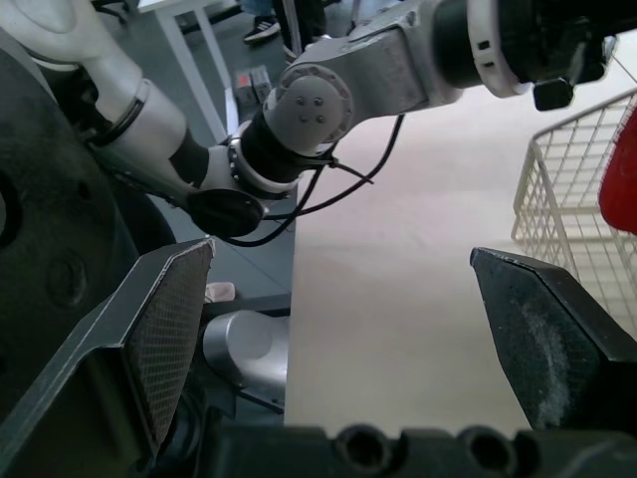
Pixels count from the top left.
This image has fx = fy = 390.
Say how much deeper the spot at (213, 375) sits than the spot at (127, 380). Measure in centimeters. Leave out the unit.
40.9
